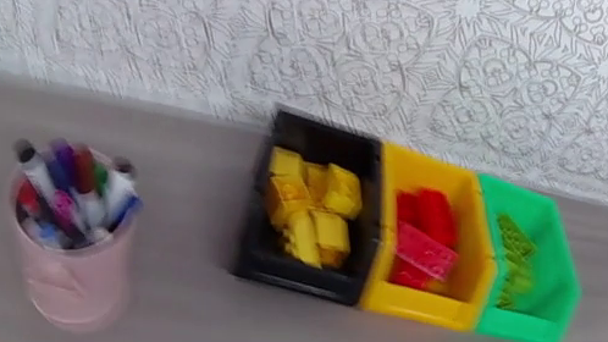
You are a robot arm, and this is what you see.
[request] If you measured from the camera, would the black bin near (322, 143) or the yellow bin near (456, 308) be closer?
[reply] yellow bin
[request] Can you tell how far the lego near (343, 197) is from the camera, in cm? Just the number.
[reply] 51.7
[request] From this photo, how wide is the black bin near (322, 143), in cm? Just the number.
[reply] 12.4
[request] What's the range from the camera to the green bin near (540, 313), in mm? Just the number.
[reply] 503
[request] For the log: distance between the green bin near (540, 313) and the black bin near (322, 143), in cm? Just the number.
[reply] 31.7
